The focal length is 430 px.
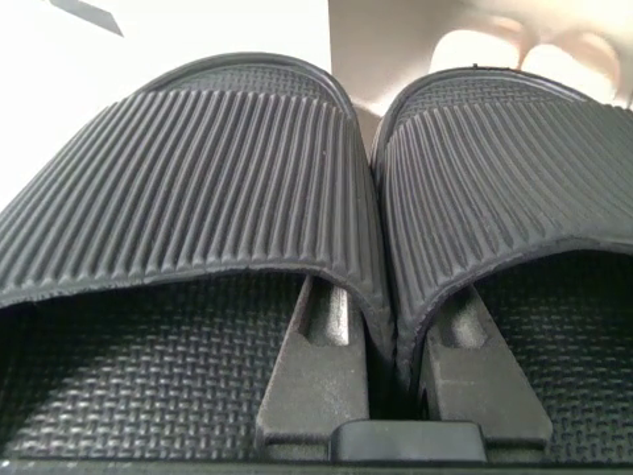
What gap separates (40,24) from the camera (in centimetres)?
123.7

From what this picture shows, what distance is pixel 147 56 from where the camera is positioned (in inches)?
21.45

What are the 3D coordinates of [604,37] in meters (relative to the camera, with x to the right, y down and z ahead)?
(0.366, -0.255, 0.522)

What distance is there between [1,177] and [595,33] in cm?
117.8

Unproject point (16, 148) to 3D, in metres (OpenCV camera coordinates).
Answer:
(-0.698, -0.208, 1.054)

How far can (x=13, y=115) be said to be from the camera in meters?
1.101

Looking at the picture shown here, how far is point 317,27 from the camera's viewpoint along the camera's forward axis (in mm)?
368

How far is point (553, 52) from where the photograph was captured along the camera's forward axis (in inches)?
18.25

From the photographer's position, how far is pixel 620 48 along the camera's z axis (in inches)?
20.52

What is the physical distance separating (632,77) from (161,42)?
22.85 inches

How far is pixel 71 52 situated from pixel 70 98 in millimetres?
163

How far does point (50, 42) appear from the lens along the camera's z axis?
120.2 cm

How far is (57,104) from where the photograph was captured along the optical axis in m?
1.105

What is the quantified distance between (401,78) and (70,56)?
1.044 meters

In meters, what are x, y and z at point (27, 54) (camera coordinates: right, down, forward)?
(-0.763, -0.483, 1.191)

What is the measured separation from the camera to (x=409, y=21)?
1.767ft
